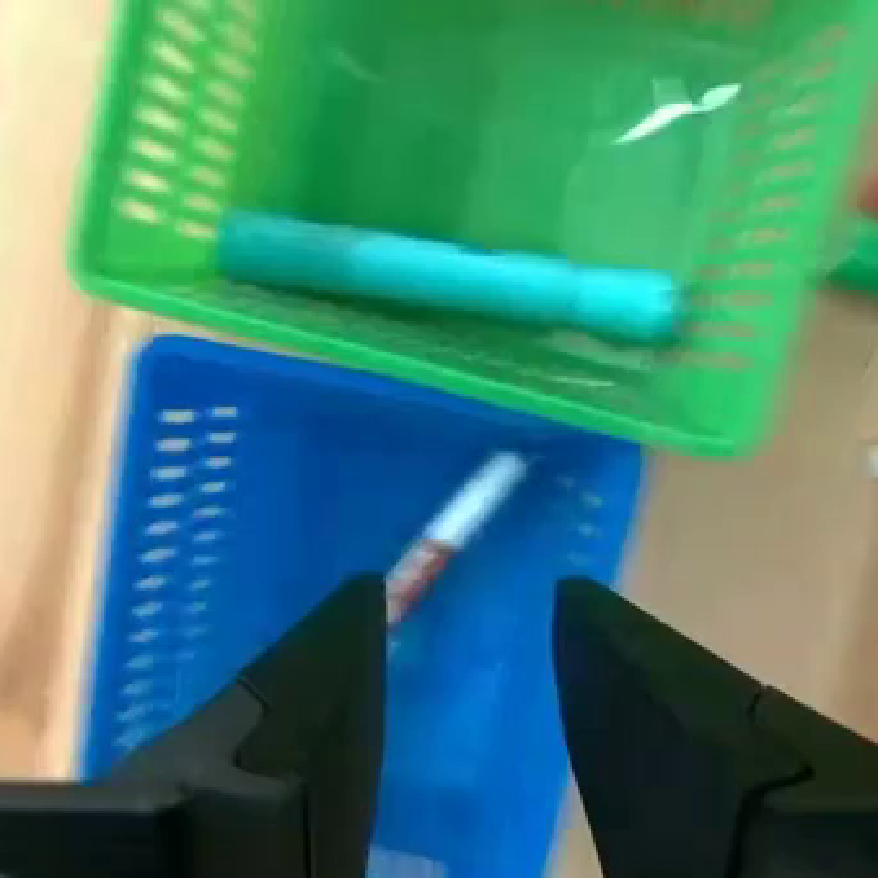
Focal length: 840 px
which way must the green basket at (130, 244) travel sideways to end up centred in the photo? right
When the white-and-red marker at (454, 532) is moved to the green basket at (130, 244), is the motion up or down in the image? up
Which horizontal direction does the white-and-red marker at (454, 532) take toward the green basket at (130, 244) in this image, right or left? left
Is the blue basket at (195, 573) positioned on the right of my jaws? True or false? false
